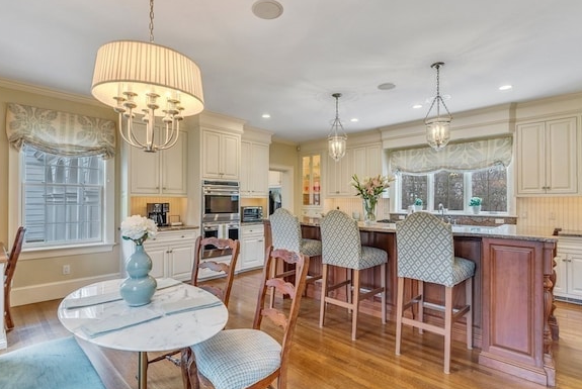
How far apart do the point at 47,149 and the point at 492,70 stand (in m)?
5.24

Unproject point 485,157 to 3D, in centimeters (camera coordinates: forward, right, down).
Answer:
(481, 304, -58)

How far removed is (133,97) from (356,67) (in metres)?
2.25

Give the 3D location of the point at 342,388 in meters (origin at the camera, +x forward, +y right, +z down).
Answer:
(2.14, 0.36, 1.35)

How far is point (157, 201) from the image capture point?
194 inches

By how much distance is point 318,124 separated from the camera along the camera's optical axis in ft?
18.4

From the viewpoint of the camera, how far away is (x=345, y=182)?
6370 millimetres

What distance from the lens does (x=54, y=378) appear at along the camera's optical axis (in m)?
1.46

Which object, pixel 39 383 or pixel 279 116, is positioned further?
pixel 279 116

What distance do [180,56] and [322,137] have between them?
5.16 metres

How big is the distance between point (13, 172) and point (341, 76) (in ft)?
13.2

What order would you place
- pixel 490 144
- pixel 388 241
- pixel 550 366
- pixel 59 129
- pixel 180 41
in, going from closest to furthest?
pixel 550 366 < pixel 180 41 < pixel 388 241 < pixel 59 129 < pixel 490 144

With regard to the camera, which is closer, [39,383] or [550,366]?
[39,383]

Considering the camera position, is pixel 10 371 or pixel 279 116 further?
pixel 279 116

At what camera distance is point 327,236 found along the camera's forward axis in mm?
3133

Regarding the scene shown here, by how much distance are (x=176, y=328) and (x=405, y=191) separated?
5293 millimetres

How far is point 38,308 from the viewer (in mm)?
3627

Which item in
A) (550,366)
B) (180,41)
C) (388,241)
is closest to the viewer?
(550,366)

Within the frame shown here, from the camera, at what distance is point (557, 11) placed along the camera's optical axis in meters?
2.25

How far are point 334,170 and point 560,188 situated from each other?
3673 millimetres

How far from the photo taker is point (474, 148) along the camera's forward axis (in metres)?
4.93

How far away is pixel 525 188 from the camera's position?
432cm

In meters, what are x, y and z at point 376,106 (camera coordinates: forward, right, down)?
(4.55, 1.25, -1.30)
